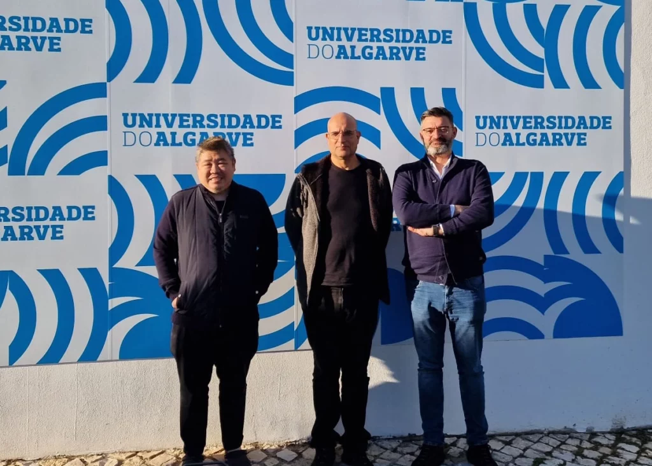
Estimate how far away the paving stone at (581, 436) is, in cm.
388.8
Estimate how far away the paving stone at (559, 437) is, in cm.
386.6
